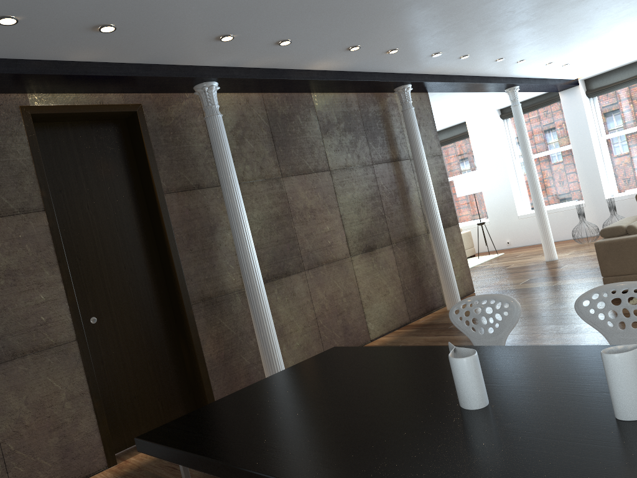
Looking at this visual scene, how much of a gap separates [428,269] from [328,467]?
229 inches

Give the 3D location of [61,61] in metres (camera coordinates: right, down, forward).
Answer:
(-1.84, -1.28, 3.96)

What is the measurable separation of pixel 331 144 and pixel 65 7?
3506mm

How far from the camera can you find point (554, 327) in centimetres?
509

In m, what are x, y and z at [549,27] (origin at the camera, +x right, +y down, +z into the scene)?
(2.61, -2.39, 6.24)

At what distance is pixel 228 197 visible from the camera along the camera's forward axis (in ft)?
16.3

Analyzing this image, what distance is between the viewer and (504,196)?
1195 centimetres

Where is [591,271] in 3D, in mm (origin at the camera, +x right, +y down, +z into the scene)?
(3641, 427, 7347)

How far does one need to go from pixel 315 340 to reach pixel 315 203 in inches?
57.6

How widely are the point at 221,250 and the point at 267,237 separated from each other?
55 cm

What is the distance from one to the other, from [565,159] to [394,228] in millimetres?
6167

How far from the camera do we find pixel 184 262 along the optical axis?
15.9 feet

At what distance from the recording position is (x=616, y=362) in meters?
1.40

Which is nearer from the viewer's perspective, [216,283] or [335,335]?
[216,283]

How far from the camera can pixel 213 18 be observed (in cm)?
387

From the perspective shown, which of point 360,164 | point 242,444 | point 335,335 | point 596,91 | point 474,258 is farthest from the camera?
point 474,258

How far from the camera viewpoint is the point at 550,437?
142 cm

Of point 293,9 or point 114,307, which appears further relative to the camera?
point 114,307

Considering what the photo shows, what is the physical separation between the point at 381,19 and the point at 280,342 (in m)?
3.10

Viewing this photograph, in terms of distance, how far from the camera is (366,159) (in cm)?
669

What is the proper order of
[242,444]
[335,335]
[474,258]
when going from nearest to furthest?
[242,444]
[335,335]
[474,258]

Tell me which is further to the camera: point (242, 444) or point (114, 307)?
point (114, 307)

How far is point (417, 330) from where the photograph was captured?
20.7 feet
